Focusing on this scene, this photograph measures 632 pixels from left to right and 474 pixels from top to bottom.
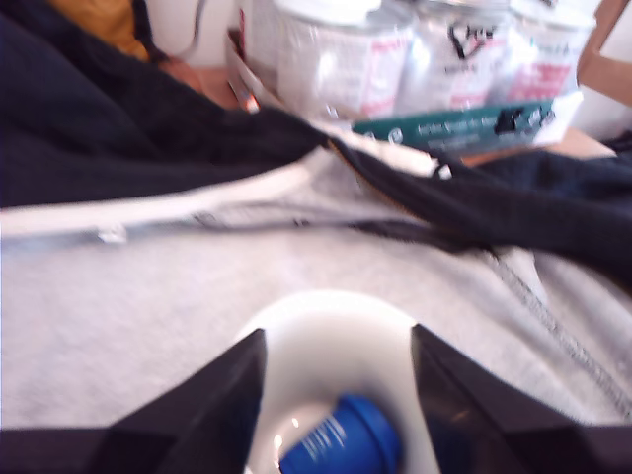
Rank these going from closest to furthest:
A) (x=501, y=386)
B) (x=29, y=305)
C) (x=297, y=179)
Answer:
(x=501, y=386)
(x=29, y=305)
(x=297, y=179)

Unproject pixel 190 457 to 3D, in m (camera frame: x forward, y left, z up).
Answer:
(0.081, 0.023, -0.040)

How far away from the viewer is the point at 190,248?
27.9cm

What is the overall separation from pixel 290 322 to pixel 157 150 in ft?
0.617

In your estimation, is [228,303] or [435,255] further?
[435,255]

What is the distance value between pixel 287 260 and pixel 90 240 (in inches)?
4.68

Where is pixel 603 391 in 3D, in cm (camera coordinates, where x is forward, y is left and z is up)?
(24.0, -15.2, -8.4)

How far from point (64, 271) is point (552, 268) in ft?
0.976

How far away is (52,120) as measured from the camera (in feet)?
0.813

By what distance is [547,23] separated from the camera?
1.303 feet

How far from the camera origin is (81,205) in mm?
243

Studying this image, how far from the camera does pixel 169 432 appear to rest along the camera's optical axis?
0.255ft

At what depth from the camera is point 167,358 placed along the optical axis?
0.220m

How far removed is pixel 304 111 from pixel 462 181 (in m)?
0.128

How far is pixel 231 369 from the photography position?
0.338 ft

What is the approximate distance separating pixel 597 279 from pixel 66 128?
335mm

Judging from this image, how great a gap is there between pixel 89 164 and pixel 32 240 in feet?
0.199

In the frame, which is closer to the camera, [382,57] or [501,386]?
[501,386]

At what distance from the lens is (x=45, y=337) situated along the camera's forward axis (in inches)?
8.60

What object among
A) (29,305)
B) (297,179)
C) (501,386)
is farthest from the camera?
(297,179)

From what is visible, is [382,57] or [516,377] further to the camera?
[382,57]

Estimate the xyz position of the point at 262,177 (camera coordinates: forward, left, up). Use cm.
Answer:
(28.3, 3.6, 3.7)

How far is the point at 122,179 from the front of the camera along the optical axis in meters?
0.250
